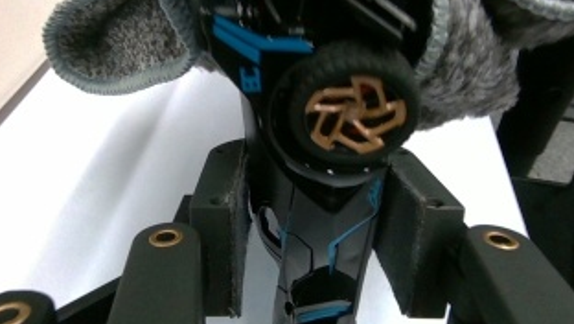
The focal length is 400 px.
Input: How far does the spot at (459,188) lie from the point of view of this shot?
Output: Close to 21.8 cm.
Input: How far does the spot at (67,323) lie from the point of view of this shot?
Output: Close to 6.1 cm.
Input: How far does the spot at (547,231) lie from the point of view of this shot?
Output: Close to 31.8 cm.
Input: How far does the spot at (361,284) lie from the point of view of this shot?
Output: Close to 9.8 cm.
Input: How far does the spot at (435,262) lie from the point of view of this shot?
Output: Close to 7.8 cm.
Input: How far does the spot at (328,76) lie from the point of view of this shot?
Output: Close to 6.2 cm.
